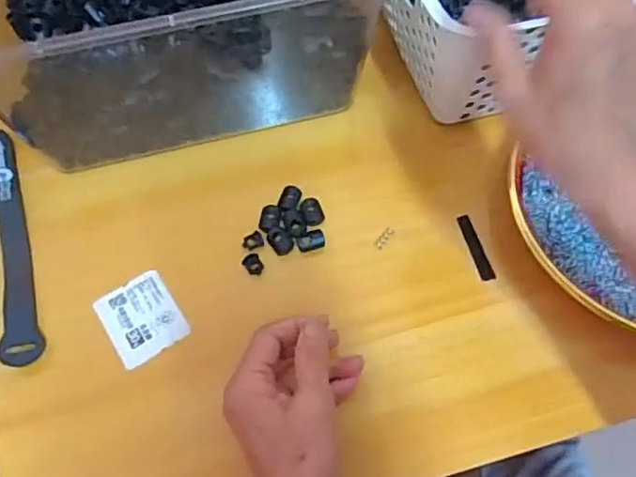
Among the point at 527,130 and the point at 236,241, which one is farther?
the point at 236,241

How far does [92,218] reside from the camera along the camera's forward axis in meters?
0.449

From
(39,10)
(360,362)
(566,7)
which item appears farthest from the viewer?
(39,10)

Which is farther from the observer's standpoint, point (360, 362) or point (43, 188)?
point (43, 188)

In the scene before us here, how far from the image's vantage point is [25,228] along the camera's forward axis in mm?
445

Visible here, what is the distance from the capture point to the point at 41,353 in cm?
39.6

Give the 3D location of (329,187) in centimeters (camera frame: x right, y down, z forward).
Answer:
(0.9, -3.9, 45.0)

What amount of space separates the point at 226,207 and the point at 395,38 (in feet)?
0.697

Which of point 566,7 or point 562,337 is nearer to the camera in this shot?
point 566,7

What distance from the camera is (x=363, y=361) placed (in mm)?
384

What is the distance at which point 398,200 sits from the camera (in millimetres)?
448

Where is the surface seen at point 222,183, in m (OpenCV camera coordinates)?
(-0.074, -0.042, 0.450)

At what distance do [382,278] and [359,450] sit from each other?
4.74 inches

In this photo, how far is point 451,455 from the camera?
1.184 ft

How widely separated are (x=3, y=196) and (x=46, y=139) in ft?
0.205

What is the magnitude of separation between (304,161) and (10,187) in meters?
0.230

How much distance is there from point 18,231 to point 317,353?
261 mm

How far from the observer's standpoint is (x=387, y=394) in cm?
37.8

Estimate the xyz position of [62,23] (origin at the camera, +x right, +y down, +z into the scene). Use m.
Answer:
(-0.209, -0.175, 0.478)

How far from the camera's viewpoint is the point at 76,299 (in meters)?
0.415

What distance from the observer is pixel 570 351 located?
1.287 feet

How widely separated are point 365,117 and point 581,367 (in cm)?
24.8

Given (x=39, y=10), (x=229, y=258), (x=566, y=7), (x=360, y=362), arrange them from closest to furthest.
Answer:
(x=566, y=7), (x=360, y=362), (x=229, y=258), (x=39, y=10)
